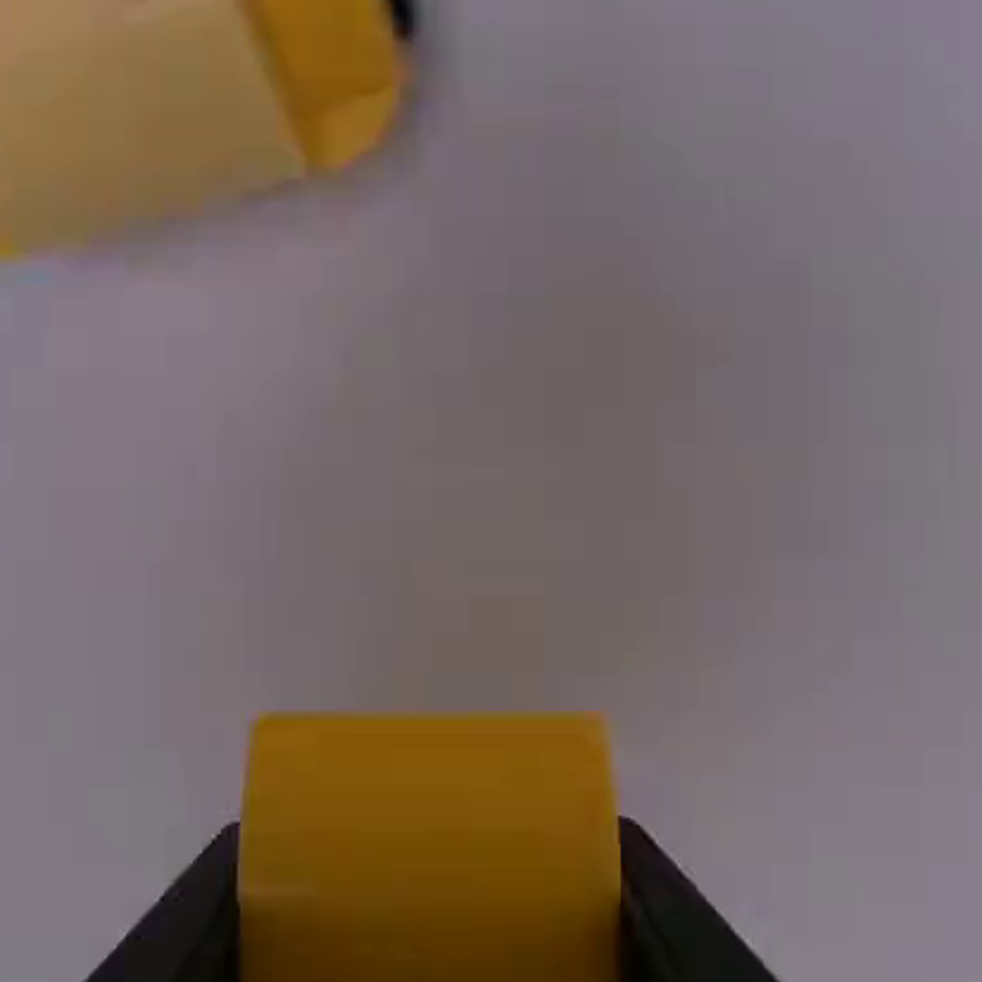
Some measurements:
Q: Looking through the wrist camera, do I go up or down to face the yellow block at (431,864) head-on?
A: Needs to go up.
